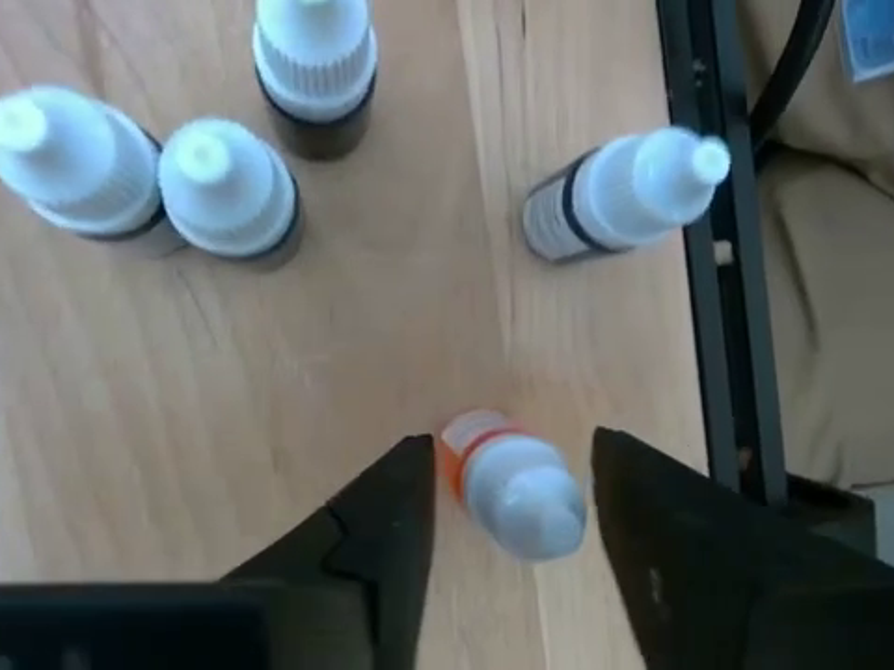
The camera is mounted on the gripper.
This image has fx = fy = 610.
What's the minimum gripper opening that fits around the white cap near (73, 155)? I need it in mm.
Around 16mm, I'd say.
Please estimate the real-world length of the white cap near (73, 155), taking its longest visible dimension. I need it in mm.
It's 23mm long.
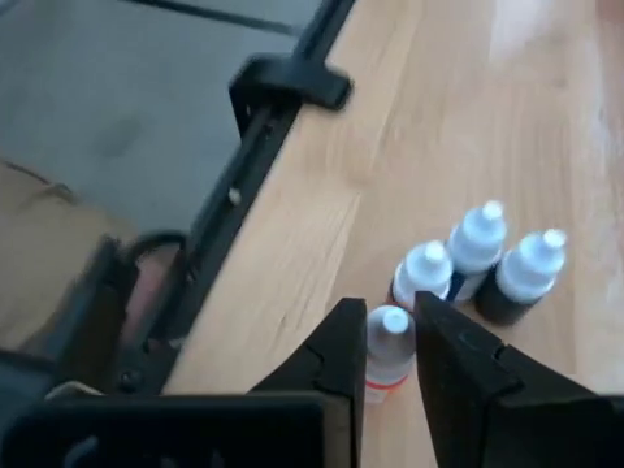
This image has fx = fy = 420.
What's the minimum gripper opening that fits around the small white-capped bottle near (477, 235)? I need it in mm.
Around 17mm, I'd say.
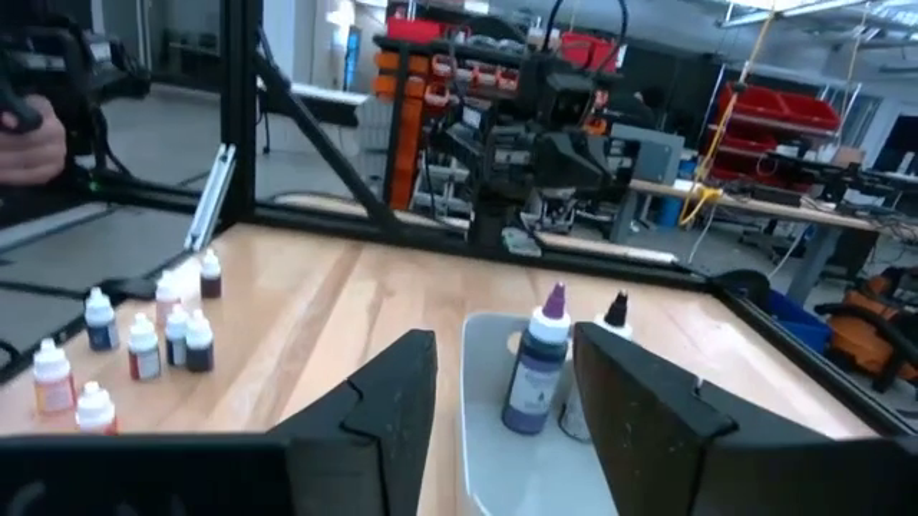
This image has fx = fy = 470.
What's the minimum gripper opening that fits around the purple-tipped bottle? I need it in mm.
Around 32mm, I'd say.
